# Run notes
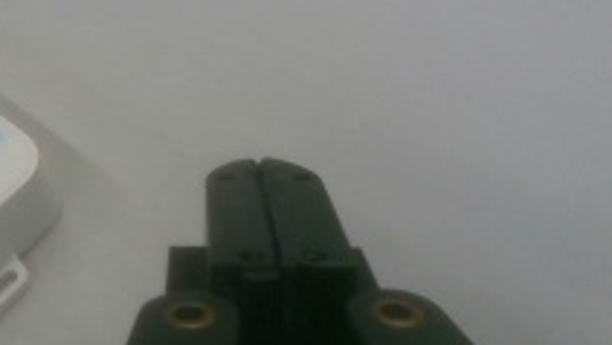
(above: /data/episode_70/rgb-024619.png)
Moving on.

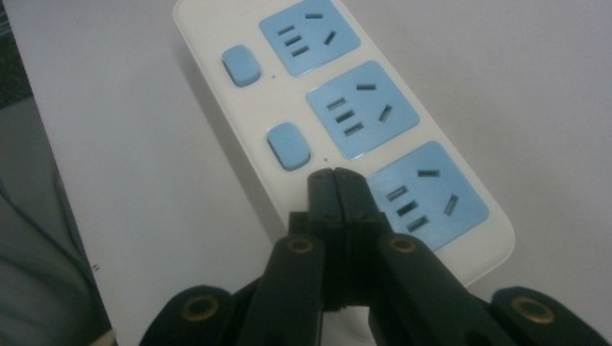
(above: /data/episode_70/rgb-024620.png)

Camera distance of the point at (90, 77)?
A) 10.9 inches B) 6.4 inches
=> B
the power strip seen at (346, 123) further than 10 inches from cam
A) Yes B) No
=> B
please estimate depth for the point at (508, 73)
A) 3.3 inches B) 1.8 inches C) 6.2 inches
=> C
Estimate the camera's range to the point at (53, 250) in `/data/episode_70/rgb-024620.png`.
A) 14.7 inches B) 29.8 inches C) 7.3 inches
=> C
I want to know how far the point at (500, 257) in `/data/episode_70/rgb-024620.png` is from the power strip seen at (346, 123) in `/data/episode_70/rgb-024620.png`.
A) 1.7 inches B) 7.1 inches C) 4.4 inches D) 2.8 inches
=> D
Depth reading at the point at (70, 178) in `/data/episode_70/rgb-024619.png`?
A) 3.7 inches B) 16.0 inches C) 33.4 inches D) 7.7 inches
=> D
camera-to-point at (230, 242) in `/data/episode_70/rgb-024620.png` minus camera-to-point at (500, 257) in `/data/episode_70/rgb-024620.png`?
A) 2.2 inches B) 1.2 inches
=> B
